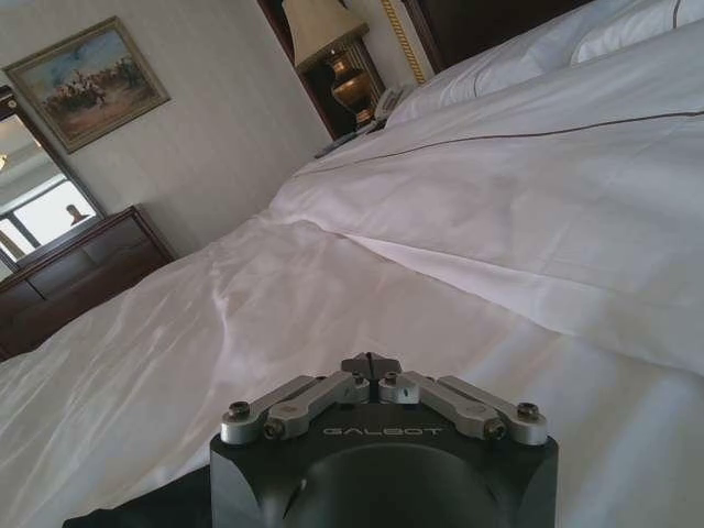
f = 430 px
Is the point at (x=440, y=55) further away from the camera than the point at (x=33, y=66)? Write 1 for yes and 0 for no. 0
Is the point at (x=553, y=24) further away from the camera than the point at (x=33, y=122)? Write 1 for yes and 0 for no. 0
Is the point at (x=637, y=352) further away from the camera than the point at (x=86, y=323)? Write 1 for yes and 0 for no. 0
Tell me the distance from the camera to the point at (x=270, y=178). About 11.2 ft
